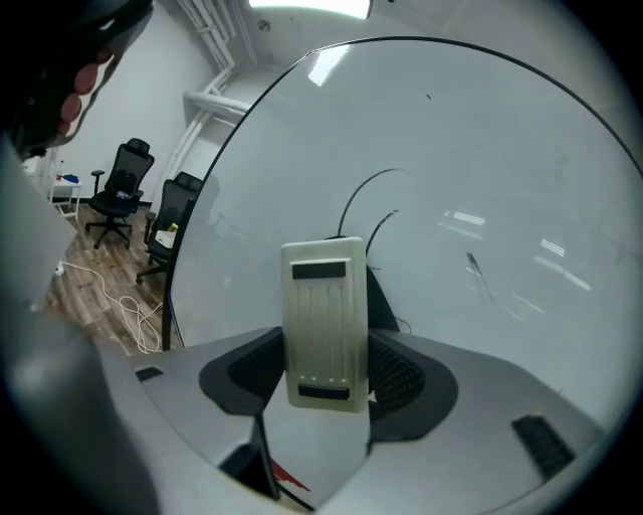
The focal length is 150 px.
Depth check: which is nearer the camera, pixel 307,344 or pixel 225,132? pixel 307,344
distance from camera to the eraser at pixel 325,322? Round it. 0.08 m
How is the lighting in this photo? The room is lit by bright overhead lights that leave reflections on the glossy white board.
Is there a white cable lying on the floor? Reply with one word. Yes
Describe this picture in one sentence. A gripper holds a pale rectangular object with two dark strips in front of a whiteboard with a few black marks, while office chairs stand on a wood-look floor to the left.
